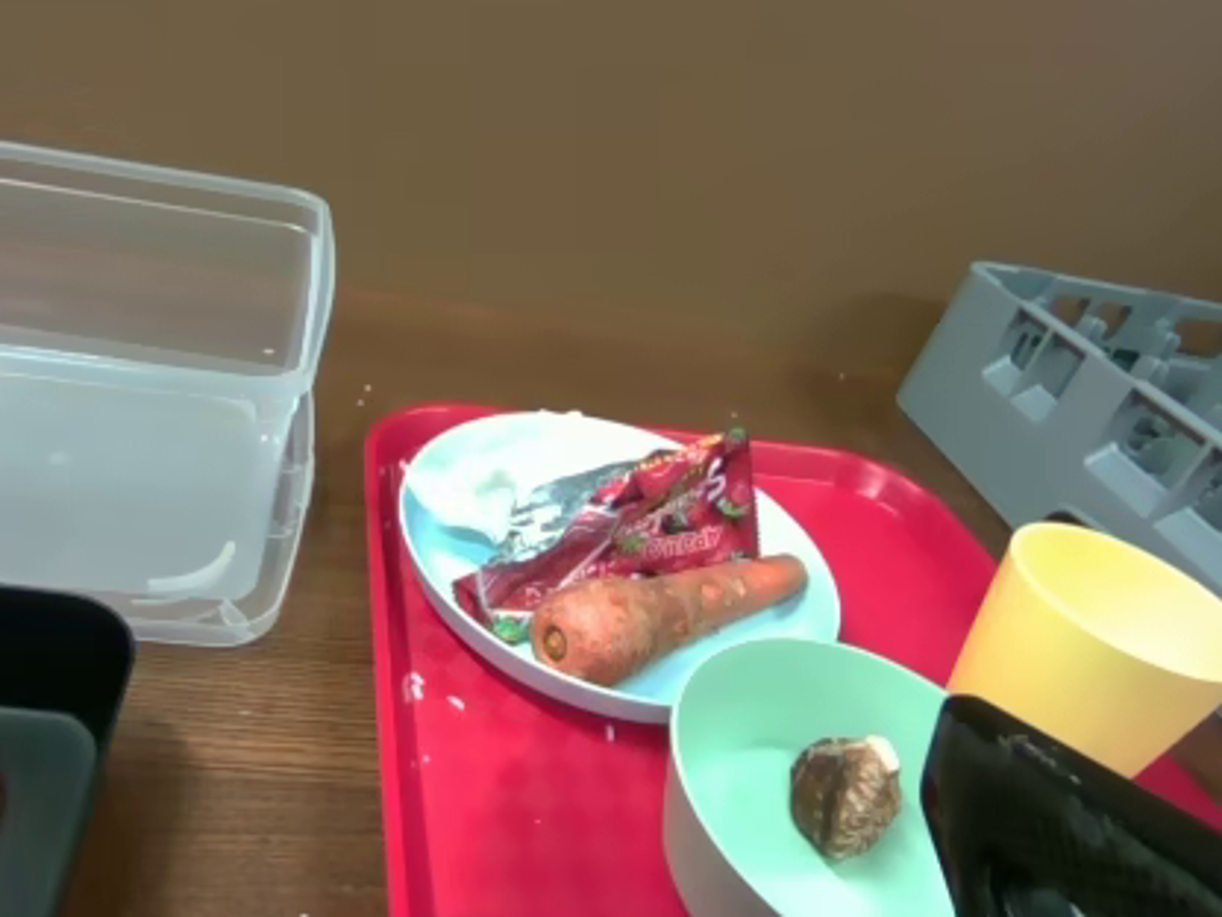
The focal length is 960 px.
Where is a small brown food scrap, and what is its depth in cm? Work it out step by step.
Location: (844, 771)
Endpoints: (841, 738), (849, 855)
Size in the image = √((849 − 841)² + (855 − 738)²) = 117 px
Physical size ≈ 3.4 cm
Depth = focal length × physical size / size in the image = 960 × 3.4 / 117 = 27.9 cm
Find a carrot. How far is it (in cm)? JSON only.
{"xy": [609, 624], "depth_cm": 31.8}
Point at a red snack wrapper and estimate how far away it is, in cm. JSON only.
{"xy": [668, 512], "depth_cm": 37.5}
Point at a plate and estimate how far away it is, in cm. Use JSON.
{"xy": [583, 439], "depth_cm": 44.8}
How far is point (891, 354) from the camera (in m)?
0.684
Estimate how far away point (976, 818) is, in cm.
8.6
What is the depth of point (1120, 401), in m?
0.464
